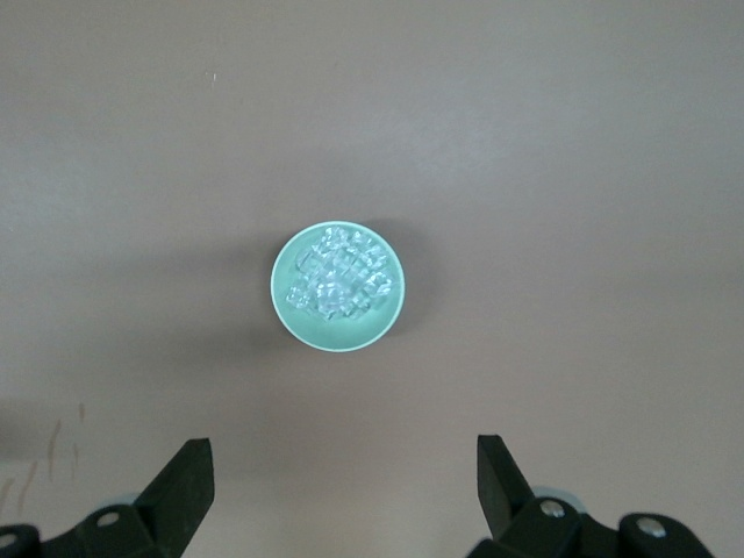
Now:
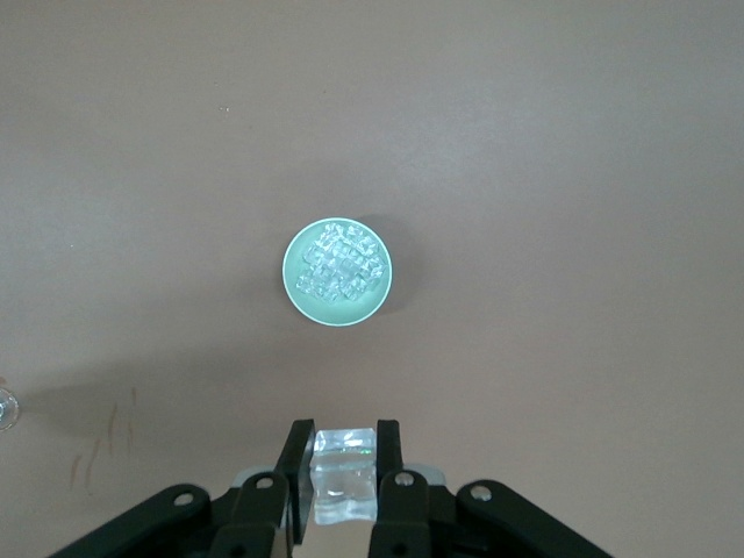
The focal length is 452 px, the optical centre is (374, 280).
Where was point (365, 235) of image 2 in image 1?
[374, 244]
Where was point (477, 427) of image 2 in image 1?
hidden
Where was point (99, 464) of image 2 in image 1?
[35, 491]
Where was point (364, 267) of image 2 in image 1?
[369, 282]
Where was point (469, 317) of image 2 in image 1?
[487, 347]
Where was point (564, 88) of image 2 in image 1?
[625, 85]
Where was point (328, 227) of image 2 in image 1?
[330, 231]
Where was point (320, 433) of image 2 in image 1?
moved
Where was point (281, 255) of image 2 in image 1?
[271, 260]
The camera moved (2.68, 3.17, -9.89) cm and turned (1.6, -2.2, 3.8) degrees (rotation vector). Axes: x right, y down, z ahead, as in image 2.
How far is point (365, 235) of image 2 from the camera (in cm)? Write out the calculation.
Same point in image 1: (374, 244)
Lens distortion: small
With the camera's turn undone = (374, 244) rotated by (-1.6, 2.2, -3.8) degrees = (389, 256)
Parallax in x = 389 − 365 = 24 px
Pixels from centre = 389 − 374 = 15 px
Depth = (focal length × move right − pixels from centre × move ahead) / parallax = (452 × 2.68 − 15 × (-9.89)) / 24 = (1211.36 − (-148.35)) / 24 = 1359.71 / 24 = 56.7 cm
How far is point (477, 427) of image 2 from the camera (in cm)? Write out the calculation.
Same point in image 1: hidden, so can't triangulate
Estimated depth ≈ 63.7 cm
